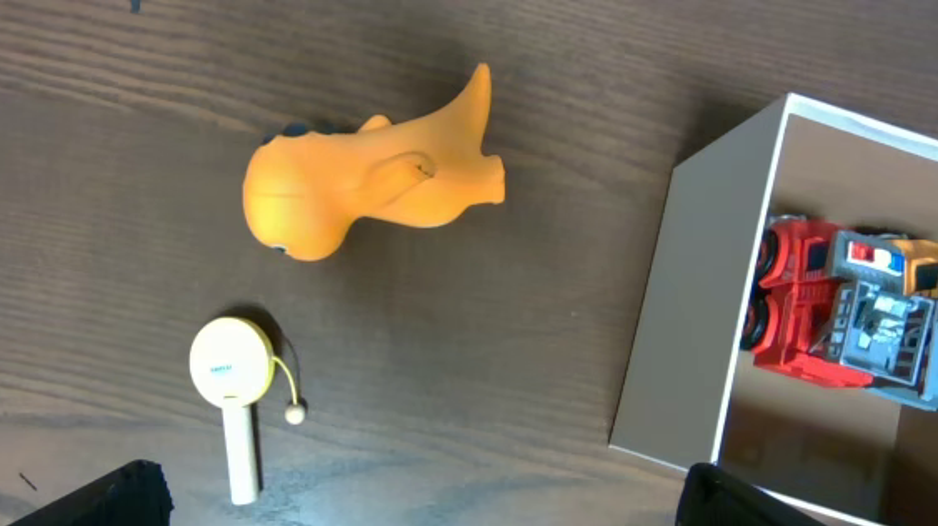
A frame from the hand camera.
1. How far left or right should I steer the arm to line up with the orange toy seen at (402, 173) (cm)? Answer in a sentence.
Lining my fingers up with the orange toy seen at (402, 173) takes a sideways move of 0.6 cm left.
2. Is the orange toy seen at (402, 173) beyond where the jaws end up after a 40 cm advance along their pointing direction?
no
